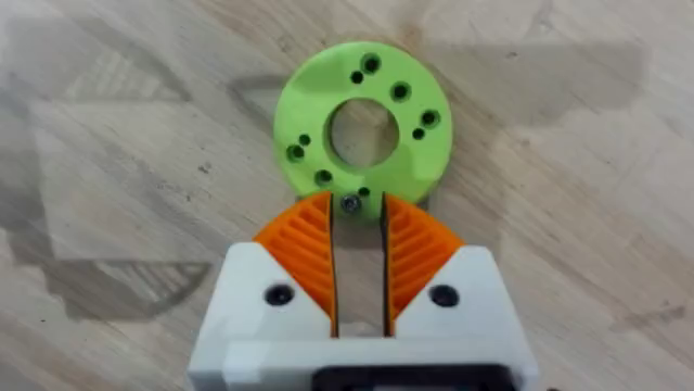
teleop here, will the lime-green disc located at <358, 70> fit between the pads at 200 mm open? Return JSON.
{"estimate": true}

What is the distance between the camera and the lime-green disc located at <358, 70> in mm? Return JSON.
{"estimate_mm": 182}

